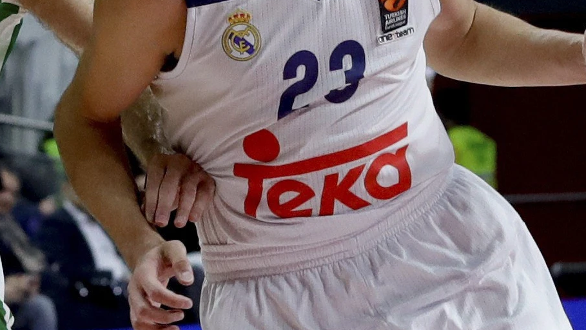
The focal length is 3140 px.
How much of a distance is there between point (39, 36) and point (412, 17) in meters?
16.4

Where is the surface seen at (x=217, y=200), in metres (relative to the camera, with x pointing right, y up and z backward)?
(-0.15, -0.07, -6.39)

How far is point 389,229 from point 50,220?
35.9ft

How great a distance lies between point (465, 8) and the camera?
21.9 feet

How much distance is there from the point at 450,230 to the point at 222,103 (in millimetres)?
565

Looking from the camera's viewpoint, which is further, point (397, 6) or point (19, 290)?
point (19, 290)

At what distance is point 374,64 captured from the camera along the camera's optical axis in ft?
20.1

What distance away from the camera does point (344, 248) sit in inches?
247

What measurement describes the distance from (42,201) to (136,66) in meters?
14.2

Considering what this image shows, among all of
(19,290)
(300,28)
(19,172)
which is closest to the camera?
(300,28)

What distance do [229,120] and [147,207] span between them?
25 cm

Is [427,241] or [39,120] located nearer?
[427,241]

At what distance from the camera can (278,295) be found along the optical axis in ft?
20.5

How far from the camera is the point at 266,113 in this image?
6096 mm

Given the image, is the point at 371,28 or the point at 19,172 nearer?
the point at 371,28

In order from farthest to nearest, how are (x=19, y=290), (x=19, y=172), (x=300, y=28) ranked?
1. (x=19, y=172)
2. (x=19, y=290)
3. (x=300, y=28)

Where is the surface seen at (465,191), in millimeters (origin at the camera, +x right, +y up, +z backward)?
(354, -55, -6461)

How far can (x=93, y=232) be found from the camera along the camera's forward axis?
1730 cm

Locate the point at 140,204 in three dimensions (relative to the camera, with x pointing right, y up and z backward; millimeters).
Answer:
(-301, -79, -6221)

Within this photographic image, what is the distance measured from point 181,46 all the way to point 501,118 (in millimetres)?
25021

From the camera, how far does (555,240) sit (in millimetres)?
27087

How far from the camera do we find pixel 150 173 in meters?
6.10

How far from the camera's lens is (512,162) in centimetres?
3105
